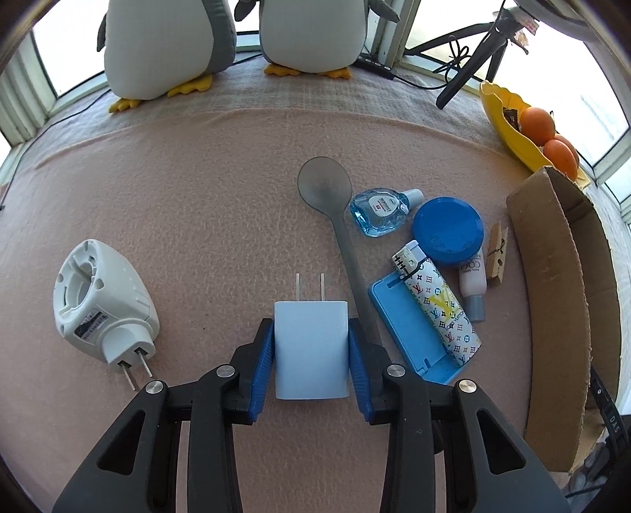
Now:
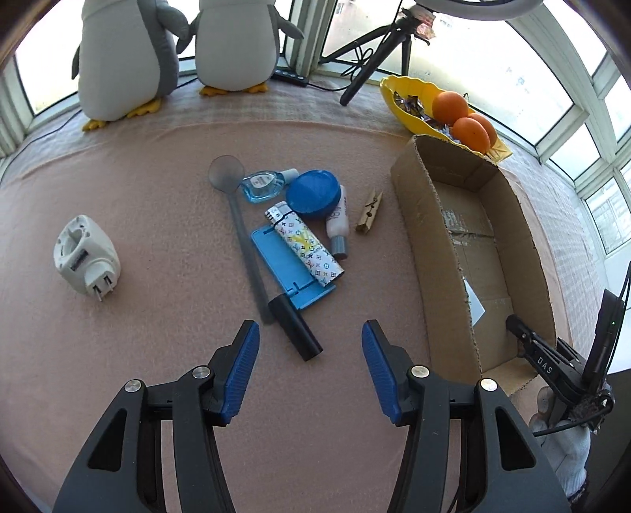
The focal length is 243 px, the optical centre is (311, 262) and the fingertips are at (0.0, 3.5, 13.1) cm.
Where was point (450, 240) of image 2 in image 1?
[585, 313]
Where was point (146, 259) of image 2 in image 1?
[201, 312]
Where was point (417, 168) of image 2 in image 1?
[553, 213]
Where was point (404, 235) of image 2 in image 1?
[523, 289]
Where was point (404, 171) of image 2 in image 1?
[531, 210]
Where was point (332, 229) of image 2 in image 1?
[469, 284]
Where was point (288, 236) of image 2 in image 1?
[425, 296]
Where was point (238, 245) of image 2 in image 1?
[352, 303]
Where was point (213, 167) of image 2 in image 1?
[304, 173]
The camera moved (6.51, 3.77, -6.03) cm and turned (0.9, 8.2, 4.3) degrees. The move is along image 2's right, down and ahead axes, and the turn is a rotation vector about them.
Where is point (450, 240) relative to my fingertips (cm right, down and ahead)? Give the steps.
Same point in image 1: (585, 313)
Lens distortion: too large to triangulate
Depth by eye ~ 15.9 cm
Right of the camera ~ 10.4 cm
Down from the camera ~ -1.6 cm
From the fingertips = (right, down, depth) - fingertips = (10.4, -1.6, 15.9) - (0.0, 3.5, 13.1) = (10.4, -5.1, 2.8) cm
If I closed now, would that point be between the fingertips? no
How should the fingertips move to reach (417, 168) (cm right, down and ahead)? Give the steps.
Same point in image 1: (553, 213)
Lens distortion: too large to triangulate
Depth by eye ~ 19.7 cm
Right of the camera ~ 9.8 cm
Down from the camera ~ -8.6 cm
From the fingertips = (right, down, depth) - fingertips = (9.8, -8.6, 19.7) - (0.0, 3.5, 13.1) = (9.8, -12.1, 6.6) cm
If I closed now, would that point be between the fingertips? no
